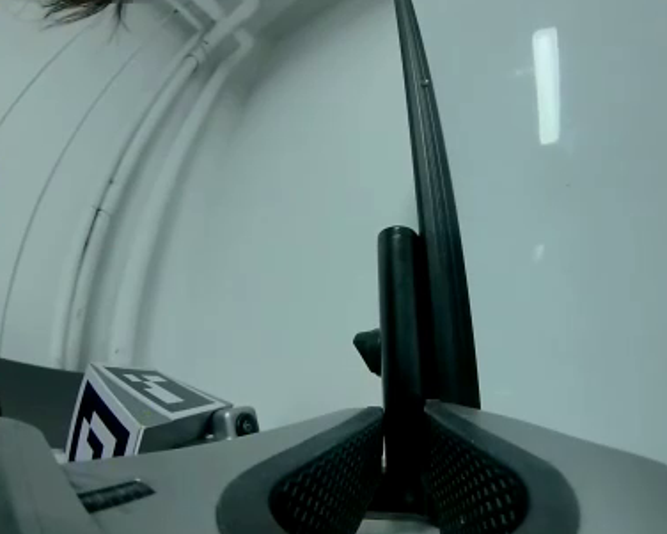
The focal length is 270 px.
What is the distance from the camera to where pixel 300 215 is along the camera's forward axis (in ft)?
2.398

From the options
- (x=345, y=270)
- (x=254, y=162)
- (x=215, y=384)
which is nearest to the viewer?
(x=345, y=270)

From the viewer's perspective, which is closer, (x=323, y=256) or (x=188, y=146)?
(x=323, y=256)

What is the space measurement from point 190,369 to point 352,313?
679 millimetres

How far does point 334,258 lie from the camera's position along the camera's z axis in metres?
0.610

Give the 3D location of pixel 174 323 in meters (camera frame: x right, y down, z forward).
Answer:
(-0.584, 0.199, 0.953)

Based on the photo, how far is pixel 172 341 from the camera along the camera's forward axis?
0.930 metres

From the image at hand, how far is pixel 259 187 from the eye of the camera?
3.025 feet

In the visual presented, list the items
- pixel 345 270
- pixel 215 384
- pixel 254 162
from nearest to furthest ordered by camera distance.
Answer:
pixel 345 270 < pixel 215 384 < pixel 254 162

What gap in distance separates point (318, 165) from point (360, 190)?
205mm

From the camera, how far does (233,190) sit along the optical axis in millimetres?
1044

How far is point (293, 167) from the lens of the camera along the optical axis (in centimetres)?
83.2

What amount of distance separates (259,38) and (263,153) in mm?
1181

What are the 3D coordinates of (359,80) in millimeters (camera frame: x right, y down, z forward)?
(57, -615, 793)

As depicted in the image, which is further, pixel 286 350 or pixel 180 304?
pixel 180 304

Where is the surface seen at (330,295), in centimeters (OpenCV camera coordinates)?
(-0.7, 6.1, 58.6)

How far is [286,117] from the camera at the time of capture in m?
0.992

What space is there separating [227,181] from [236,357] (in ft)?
2.360

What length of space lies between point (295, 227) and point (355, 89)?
495 mm

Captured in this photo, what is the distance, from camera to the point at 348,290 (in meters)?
0.561

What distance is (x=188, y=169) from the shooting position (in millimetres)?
1107

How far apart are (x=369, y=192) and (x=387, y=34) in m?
0.730
